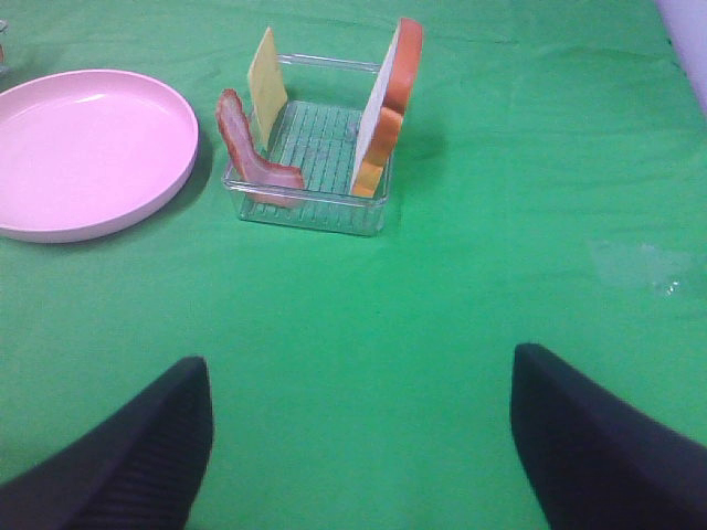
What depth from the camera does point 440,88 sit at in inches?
23.93

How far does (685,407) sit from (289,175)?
0.35 m

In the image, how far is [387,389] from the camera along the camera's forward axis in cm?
37.7

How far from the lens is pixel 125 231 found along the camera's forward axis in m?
0.45

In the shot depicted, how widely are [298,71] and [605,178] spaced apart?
336 mm

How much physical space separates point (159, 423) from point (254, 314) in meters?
0.32

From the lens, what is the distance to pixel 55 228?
41.6cm

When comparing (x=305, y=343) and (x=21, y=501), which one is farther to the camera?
(x=305, y=343)

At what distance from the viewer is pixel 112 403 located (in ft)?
1.19

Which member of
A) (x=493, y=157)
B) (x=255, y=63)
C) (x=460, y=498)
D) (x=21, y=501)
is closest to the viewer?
(x=21, y=501)

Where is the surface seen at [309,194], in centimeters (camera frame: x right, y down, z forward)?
(-3.5, -4.0, 43.9)

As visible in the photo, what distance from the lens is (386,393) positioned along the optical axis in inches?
14.77

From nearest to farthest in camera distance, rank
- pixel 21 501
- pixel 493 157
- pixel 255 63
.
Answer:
pixel 21 501
pixel 255 63
pixel 493 157

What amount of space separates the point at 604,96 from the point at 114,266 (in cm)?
52.9

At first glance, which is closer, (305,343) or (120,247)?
(305,343)

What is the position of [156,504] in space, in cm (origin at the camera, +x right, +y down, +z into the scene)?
(-3.2, 4.2, 9.0)

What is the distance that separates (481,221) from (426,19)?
1.125 ft

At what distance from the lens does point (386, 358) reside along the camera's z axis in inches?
15.44

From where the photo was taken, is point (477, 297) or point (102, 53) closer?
point (477, 297)

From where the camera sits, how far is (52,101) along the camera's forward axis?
1.763ft

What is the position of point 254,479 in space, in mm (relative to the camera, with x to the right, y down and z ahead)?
(-60, 142, 336)

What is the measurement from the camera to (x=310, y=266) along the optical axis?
17.34 inches

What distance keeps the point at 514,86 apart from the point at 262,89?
28.6cm
